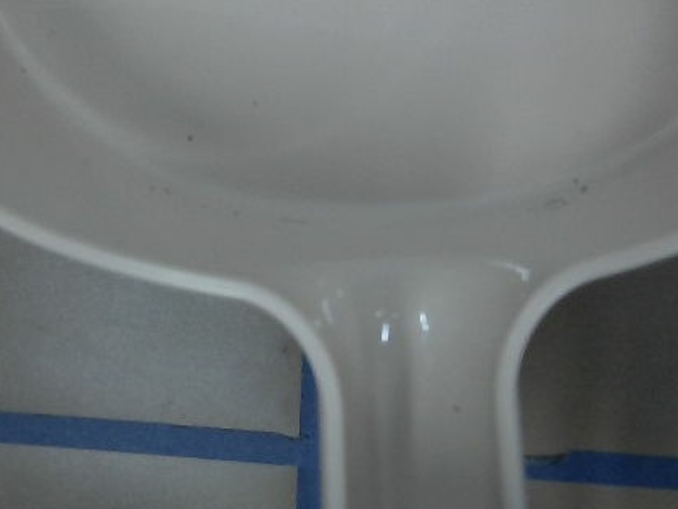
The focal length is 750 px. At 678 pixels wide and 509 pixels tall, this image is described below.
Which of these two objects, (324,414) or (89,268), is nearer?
(324,414)

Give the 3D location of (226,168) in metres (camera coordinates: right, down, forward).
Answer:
(-0.028, -0.021, 0.189)

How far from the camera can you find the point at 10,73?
0.17 m

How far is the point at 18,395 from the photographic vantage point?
211 mm

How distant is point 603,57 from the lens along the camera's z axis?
0.581 feet

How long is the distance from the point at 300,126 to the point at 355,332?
74 mm

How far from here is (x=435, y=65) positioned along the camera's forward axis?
0.598 ft

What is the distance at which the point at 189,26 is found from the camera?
18.5cm

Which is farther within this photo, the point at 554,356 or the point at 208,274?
the point at 554,356

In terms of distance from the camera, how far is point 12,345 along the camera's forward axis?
208 mm

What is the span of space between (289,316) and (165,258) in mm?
27

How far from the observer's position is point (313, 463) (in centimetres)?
20.8

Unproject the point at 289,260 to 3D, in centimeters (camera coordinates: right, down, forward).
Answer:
(-1.0, 0.1, 14.6)

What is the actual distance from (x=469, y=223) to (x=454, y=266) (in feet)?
0.15

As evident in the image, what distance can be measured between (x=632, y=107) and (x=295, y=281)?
9.7 centimetres

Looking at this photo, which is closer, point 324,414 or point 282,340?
point 324,414

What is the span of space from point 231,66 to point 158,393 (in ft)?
0.30

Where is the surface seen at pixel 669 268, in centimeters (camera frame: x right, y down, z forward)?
(8.5, 0.4, 19.0)

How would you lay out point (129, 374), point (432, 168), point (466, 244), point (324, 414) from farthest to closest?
1. point (129, 374)
2. point (432, 168)
3. point (466, 244)
4. point (324, 414)

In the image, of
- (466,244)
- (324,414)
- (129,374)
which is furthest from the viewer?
(129,374)

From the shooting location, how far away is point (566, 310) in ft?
0.64

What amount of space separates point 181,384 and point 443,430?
0.10 m

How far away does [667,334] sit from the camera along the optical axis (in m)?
0.19
